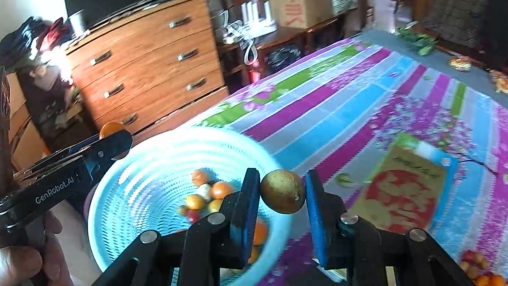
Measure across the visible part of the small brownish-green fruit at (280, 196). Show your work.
True size ≈ 2.3 cm
Opposite edges: (276, 212), (289, 170)
Size in pixels = √((289 - 276)² + (212 - 170)²) = 44 px
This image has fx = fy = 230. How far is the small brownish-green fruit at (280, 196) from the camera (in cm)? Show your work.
Depth = focal length · true size / size in pixels = 230 · 2.3 / 44 = 12.0 cm
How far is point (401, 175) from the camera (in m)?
0.321
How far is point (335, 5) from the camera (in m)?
1.716
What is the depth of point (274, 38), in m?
1.432
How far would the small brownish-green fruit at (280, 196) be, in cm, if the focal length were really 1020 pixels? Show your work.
Depth = focal length · true size / size in pixels = 1020 · 2.3 / 44 = 53.3 cm
